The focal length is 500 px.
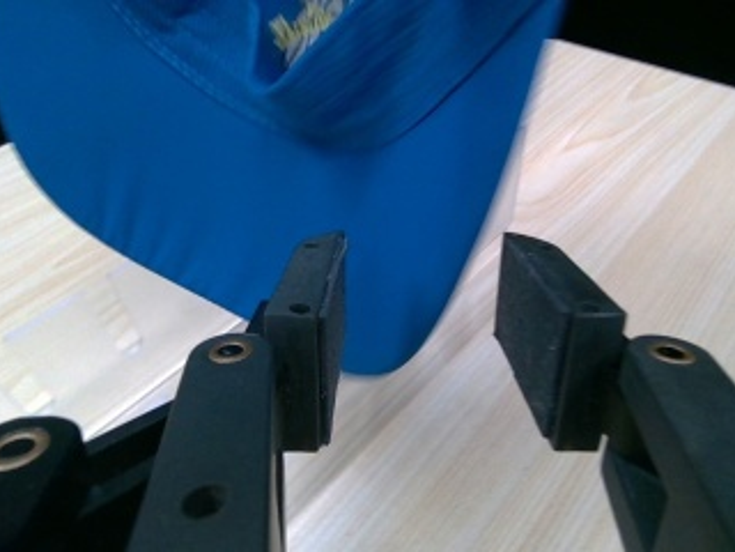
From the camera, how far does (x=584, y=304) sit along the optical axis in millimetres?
79

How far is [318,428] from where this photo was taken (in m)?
0.085

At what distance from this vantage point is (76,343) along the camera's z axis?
0.671ft

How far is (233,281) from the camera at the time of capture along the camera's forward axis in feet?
0.576

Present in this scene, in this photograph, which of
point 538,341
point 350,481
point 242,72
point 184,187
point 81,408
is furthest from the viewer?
point 81,408

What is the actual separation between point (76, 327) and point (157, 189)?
75mm

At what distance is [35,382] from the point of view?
239 mm

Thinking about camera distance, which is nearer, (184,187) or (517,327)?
(517,327)

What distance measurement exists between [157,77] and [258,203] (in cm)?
4.7

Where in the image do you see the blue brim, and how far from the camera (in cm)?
(364, 263), 16.4 cm

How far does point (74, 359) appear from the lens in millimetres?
207

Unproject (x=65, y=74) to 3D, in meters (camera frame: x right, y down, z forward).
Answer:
(-0.090, -0.060, 0.153)

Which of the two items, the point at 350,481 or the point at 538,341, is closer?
the point at 538,341

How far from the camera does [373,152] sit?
0.150m

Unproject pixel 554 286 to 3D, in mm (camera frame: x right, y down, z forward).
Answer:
(33, 2, 86)

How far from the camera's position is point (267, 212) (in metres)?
0.165

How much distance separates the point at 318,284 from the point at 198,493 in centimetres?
4.3

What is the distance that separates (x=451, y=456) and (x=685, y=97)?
0.326m
